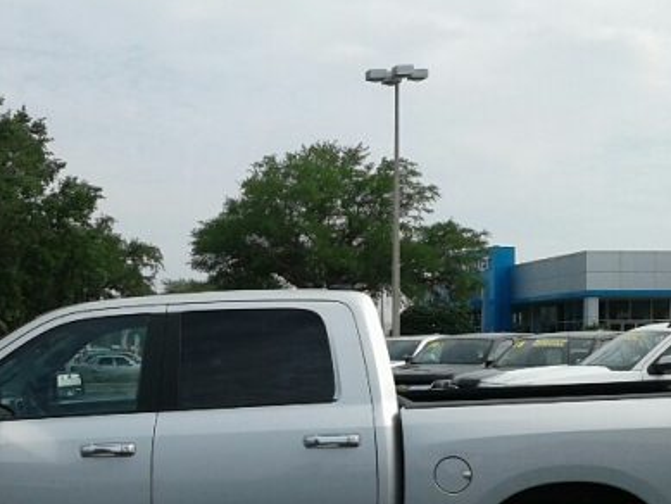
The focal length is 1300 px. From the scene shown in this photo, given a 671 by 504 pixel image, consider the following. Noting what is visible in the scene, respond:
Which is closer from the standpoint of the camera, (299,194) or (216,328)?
(216,328)

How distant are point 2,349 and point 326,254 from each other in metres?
53.1

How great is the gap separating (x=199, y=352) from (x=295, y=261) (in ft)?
179

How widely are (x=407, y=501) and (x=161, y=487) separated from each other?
3.76 ft

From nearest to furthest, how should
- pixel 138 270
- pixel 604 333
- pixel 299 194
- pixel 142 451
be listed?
pixel 142 451 → pixel 604 333 → pixel 299 194 → pixel 138 270

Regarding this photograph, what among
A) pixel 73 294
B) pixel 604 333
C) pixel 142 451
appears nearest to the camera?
pixel 142 451

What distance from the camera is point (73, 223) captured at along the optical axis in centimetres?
4634

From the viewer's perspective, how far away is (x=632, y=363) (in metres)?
14.8

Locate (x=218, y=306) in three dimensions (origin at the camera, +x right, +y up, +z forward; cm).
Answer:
(-58, -27, 640)

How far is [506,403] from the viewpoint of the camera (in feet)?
20.7

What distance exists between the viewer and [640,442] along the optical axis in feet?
20.1

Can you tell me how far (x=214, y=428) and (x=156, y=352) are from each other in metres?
0.50

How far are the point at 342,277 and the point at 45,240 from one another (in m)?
19.1

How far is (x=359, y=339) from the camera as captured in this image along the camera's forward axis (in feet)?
20.7

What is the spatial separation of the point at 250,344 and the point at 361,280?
54.4m

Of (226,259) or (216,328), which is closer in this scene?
(216,328)

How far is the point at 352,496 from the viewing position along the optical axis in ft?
19.5

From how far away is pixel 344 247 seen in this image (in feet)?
198

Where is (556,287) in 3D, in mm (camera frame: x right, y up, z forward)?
(11308, -1859, 67727)

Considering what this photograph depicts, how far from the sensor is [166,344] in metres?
6.24

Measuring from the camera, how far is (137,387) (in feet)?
20.2

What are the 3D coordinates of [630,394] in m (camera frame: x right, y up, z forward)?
(1.49, -0.72, 6.65)

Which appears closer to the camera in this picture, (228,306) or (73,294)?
(228,306)
